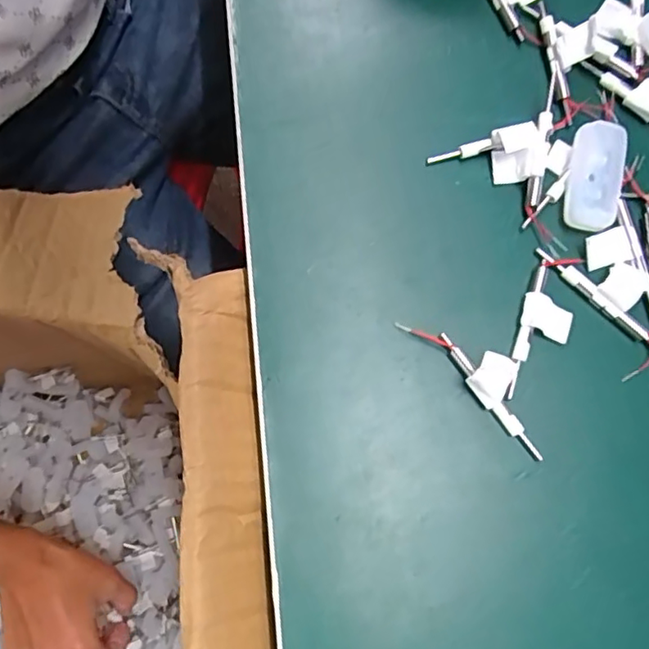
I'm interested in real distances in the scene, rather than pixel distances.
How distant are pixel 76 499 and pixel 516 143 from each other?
0.54 metres

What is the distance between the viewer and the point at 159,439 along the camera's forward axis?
0.60 m

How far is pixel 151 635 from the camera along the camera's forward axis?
555mm

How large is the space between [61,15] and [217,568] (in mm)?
377

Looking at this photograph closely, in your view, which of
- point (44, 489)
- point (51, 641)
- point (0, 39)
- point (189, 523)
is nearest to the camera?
point (189, 523)

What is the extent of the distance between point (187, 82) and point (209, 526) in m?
0.41

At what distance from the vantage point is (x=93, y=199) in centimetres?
39.0

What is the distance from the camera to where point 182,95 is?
50.3 cm

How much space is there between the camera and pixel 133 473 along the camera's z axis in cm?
59.5

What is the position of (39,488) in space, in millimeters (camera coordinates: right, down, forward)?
(-294, 169, 585)

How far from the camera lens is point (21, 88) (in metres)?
0.41

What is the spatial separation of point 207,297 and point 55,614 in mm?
359

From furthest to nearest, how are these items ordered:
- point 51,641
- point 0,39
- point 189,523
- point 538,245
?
point 51,641 → point 0,39 → point 538,245 → point 189,523

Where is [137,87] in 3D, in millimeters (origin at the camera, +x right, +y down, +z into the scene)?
(-152, -191, 469)

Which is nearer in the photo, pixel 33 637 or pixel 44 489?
pixel 33 637

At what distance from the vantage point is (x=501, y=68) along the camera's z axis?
0.26 meters

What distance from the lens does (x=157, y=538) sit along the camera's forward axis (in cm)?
58.0

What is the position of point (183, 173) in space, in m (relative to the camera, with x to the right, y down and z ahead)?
(-0.155, -0.166, 0.638)

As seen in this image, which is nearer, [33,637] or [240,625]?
[240,625]

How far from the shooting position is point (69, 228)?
1.216 ft

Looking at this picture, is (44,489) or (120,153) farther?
(44,489)

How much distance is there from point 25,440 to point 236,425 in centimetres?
46.5

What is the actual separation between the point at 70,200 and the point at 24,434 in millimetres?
318
